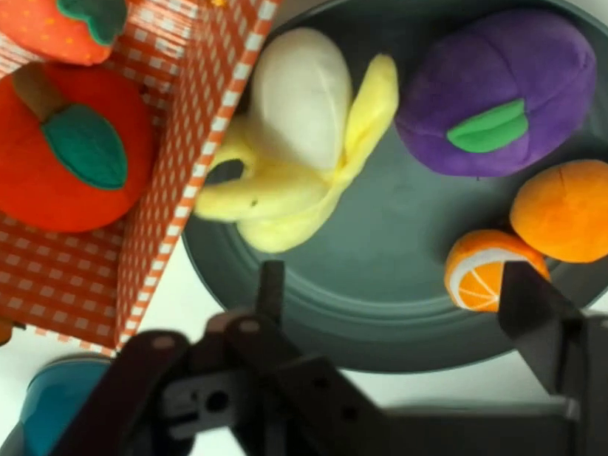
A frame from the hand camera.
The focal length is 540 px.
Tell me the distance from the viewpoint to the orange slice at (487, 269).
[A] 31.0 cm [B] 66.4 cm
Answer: A
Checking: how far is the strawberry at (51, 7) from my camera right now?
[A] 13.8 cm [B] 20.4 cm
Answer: B
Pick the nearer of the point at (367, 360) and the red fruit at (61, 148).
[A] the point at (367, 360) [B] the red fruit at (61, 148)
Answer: B
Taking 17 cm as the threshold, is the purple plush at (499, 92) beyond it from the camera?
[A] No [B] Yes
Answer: B
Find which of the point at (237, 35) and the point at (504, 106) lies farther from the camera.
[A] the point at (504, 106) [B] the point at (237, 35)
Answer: A
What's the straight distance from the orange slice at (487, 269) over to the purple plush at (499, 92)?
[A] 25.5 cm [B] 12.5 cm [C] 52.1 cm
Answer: B
